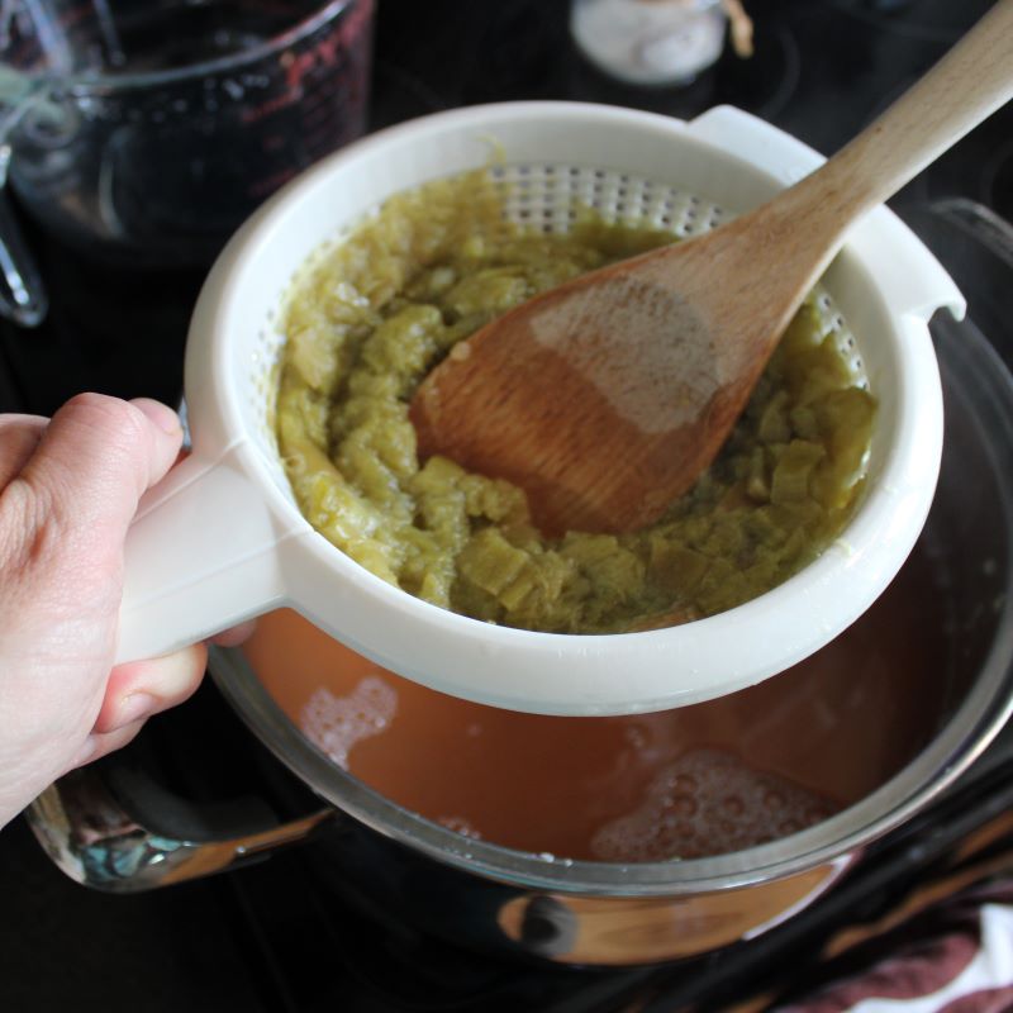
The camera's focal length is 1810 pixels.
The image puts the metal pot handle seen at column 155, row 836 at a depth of 451mm.
